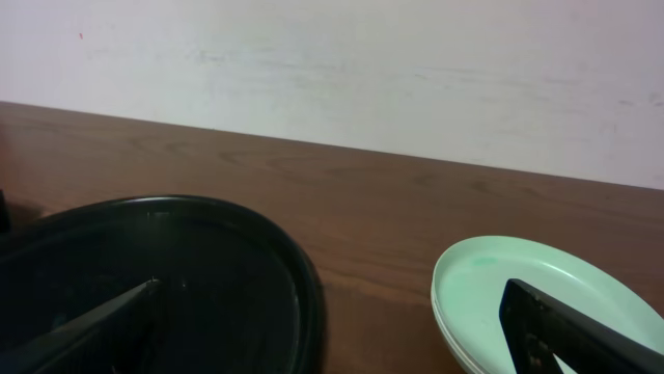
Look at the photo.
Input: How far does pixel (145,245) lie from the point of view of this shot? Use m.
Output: Approximately 0.356 meters.
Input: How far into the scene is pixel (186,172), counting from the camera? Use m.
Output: That's 0.495 meters.
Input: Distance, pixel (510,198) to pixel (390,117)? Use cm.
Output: It comes to 23.0 centimeters.
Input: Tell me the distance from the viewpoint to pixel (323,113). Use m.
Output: Looks like 0.610 meters.
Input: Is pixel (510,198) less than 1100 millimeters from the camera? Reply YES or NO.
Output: YES.
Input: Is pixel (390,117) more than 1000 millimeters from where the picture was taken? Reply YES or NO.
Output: NO.
